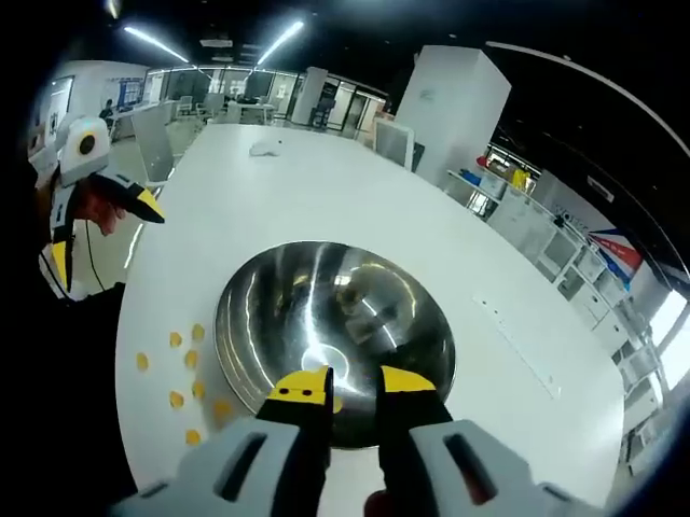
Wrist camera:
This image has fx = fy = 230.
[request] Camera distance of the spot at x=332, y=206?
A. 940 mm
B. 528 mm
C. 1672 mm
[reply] B
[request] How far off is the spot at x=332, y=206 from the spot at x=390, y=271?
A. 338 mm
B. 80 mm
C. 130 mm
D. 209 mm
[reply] A
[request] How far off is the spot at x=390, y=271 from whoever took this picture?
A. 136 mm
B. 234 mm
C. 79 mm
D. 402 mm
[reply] B
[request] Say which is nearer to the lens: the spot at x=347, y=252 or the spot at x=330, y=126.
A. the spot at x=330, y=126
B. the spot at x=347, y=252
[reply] B
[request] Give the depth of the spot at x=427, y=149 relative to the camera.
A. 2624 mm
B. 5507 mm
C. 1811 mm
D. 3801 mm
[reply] A
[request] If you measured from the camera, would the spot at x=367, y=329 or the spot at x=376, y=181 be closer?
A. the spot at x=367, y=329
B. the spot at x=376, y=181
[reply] A
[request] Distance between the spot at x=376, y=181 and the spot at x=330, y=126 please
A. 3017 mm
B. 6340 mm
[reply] B
